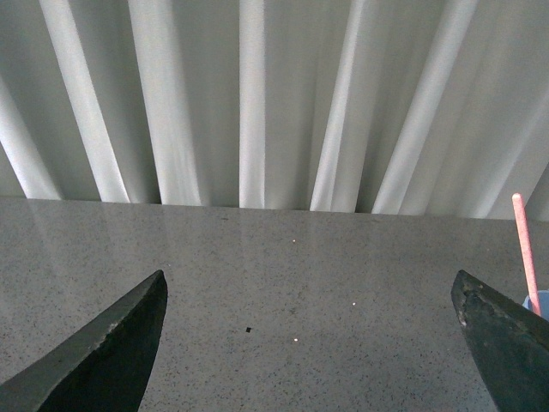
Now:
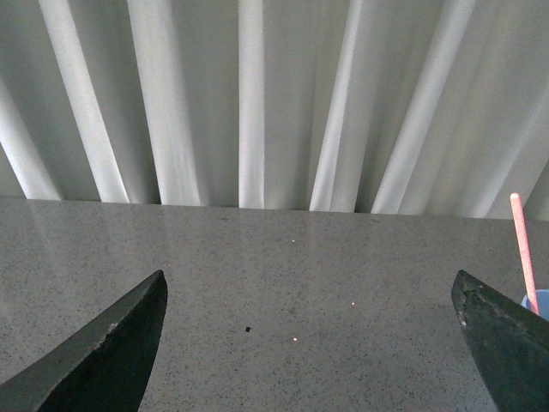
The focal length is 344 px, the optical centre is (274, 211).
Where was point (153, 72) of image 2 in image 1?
[153, 71]
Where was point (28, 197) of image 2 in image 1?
[28, 197]
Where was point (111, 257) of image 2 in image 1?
[111, 257]
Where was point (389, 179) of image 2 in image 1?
[390, 179]
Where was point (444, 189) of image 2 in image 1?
[445, 189]
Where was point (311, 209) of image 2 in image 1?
[312, 209]
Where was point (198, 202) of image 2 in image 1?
[199, 202]
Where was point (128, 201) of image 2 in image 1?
[128, 200]
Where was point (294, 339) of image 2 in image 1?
[295, 340]
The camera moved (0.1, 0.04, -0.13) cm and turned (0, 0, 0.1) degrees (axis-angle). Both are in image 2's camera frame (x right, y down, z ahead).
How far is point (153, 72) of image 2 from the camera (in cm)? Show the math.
In image 1: (153, 71)
Lens distortion: small
Corrected for the turn = (153, 71) rotated by (0, 0, -0.1) degrees = (153, 71)
Parallax in y = 71 - 72 = -1 px, too small to triangulate
Estimated depth ≈ 50.5 cm
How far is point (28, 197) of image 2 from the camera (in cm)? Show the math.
In image 1: (28, 197)
Lens distortion: small
Corrected for the turn = (28, 197) rotated by (0, 0, -0.1) degrees = (28, 197)
Parallax in x = 28 - 28 = 0 px, too small to triangulate
Estimated depth ≈ 67.0 cm
